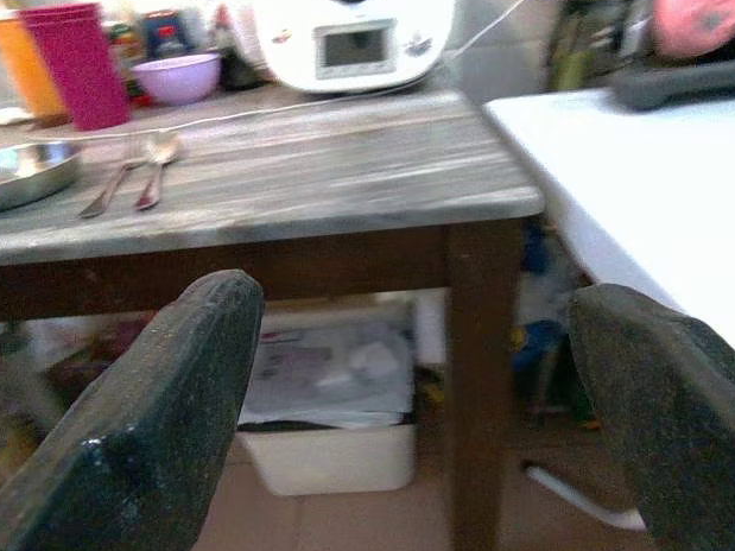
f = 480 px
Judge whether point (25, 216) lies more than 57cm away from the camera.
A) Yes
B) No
B) No
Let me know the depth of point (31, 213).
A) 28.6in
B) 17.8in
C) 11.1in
B) 17.8in
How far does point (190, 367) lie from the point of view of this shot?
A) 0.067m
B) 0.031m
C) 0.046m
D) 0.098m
A) 0.067m
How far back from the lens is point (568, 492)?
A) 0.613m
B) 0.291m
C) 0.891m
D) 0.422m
C) 0.891m
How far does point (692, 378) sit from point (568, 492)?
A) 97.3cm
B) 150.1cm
A) 97.3cm
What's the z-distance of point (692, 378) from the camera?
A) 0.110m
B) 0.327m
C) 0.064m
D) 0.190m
C) 0.064m
